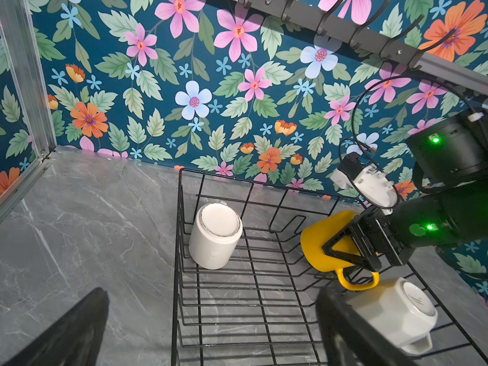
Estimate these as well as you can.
- If the gripper is at the image centre, which way, left or right, must it move in the image to get away from the yellow mug seen at (322, 231)?
- left
- Held up as a printed transparency and seen from its printed side, which side of the white mug seen at (217, 224) would the yellow mug seen at (322, 231) be on, left or right?
- right
